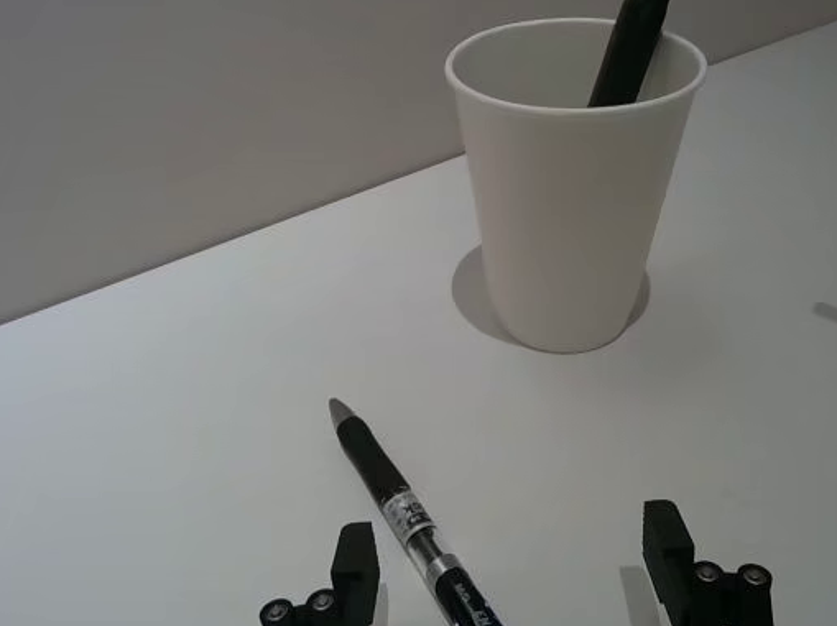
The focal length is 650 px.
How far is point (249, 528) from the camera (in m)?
0.216
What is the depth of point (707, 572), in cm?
15.6
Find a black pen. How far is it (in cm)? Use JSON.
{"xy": [418, 534], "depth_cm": 20.1}
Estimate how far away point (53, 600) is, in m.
0.198
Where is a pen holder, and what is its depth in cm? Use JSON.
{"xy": [573, 181], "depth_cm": 20.8}
